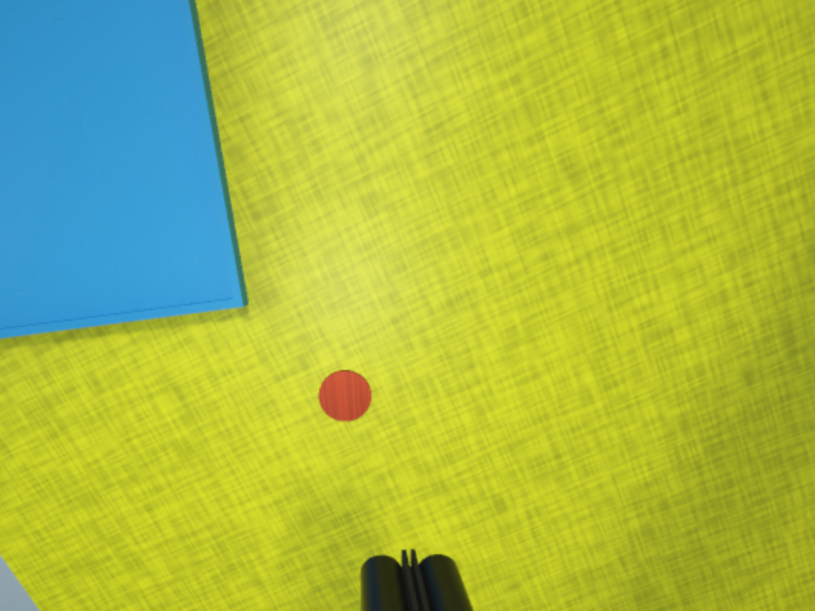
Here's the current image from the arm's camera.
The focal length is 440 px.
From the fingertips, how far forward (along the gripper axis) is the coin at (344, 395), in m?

0.135

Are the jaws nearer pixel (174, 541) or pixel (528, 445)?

pixel (528, 445)

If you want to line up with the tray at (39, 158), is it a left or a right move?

left

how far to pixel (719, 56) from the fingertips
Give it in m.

0.241

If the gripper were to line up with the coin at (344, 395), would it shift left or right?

left

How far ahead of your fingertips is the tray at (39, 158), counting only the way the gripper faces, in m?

0.134

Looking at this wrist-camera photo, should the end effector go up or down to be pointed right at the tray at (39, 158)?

up

